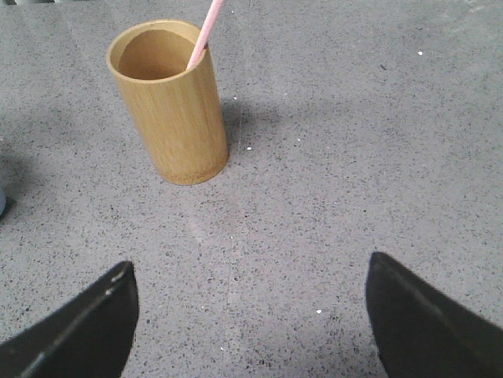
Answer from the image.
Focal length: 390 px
### will need to grip the bamboo cylinder @ 174,103, how wide is it
74 mm

### What is the true length of the bamboo cylinder @ 174,103, not its size in pixels?
146 mm

### Checking: how far is the pale pink chopstick @ 205,31 from the bamboo cylinder @ 174,103?
57 mm

